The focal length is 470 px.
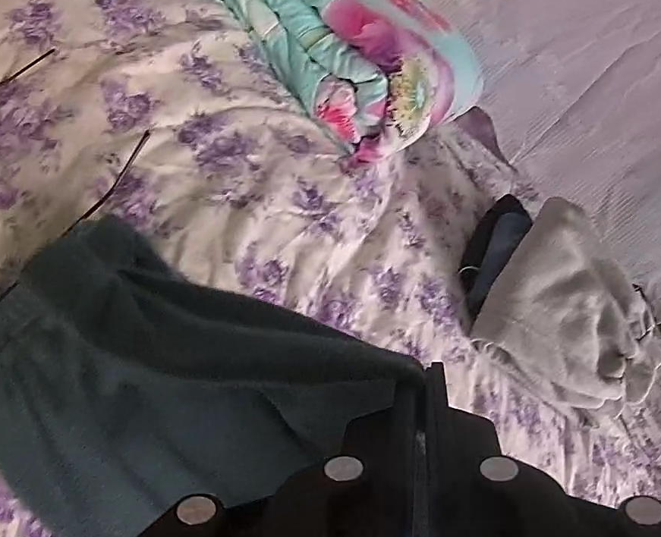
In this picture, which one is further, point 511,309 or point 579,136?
point 579,136

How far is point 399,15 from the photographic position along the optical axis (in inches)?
20.29

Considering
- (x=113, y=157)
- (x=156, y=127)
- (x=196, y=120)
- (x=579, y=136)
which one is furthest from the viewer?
(x=579, y=136)

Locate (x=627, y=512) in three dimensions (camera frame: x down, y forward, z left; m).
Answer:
(0.040, 0.056, -0.046)

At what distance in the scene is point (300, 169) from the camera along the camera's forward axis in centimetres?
38.0

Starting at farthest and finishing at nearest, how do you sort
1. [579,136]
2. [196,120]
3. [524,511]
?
[579,136]
[196,120]
[524,511]

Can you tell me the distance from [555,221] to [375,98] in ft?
0.831

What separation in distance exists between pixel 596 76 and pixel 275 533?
0.851 metres

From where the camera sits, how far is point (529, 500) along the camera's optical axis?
65 mm

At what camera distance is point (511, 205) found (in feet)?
2.123

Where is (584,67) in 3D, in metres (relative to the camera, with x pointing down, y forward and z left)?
(-0.355, 0.673, -0.428)

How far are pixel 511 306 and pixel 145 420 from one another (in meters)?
0.384

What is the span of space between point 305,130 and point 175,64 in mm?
144

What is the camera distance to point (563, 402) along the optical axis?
460mm

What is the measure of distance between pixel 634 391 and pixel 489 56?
1.975 feet

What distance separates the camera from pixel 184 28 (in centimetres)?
35.9

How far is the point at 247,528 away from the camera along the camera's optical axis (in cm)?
7.1

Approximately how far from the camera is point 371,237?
0.425 m

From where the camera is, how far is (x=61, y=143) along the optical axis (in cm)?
22.9

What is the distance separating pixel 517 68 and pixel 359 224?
533 mm

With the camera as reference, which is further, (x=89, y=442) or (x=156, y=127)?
(x=156, y=127)

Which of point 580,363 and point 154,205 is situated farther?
point 580,363

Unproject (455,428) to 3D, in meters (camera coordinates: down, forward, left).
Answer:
(0.034, 0.092, -0.025)
